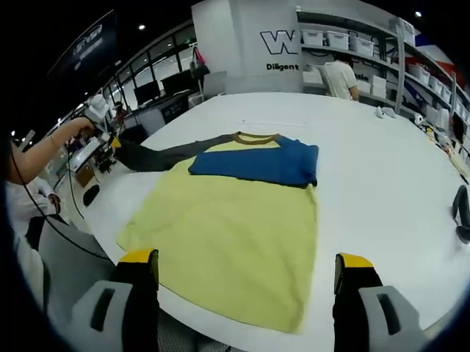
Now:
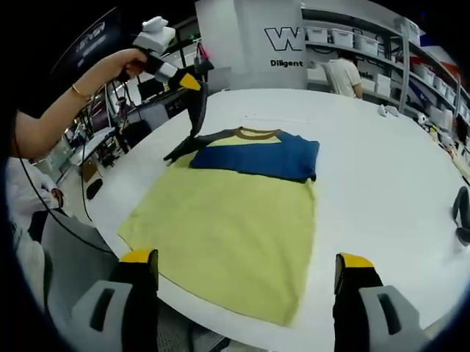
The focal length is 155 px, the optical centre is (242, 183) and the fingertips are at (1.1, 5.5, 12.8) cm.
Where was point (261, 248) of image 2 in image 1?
[262, 254]
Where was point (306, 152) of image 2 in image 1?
[305, 156]
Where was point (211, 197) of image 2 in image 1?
[210, 204]
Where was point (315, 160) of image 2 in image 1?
[315, 164]
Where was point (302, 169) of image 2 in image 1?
[303, 174]
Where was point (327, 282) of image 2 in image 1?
[328, 284]
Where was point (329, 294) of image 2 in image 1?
[329, 295]
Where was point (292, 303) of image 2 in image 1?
[296, 310]
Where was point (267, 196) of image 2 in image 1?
[268, 202]
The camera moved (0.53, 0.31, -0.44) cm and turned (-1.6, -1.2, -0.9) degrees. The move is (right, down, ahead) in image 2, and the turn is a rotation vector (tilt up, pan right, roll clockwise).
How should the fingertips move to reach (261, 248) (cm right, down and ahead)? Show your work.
Same point in image 1: (262, 254)
Lens distortion: small
Corrected for the turn = (262, 254) rotated by (1.6, 1.2, 0.9) degrees = (264, 249)
Parallax in x = 264 - 261 = 3 px, too small to triangulate
Depth by eye ≈ 20.4 cm
Right of the camera ≈ 2.7 cm
Down from the camera ≈ 9.2 cm
Offset = (right, down, depth) - fingertips = (2.7, 9.2, 20.4) - (1.1, 5.5, 12.8) = (1.6, 3.7, 7.6) cm
Is that point where the fingertips would close? no
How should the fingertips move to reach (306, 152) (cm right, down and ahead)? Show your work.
Same point in image 1: (305, 156)
Lens distortion: small
Corrected for the turn = (305, 156) rotated by (1.6, 1.2, 0.9) degrees = (310, 152)
Parallax in x = 310 - 306 = 4 px, too small to triangulate
Depth by eye ≈ 32.5 cm
Right of the camera ≈ 14.4 cm
Down from the camera ≈ -7.0 cm
Offset = (right, down, depth) - fingertips = (14.4, -7.0, 32.5) - (1.1, 5.5, 12.8) = (13.3, -12.5, 19.7) cm
Is that point where the fingertips would close? no
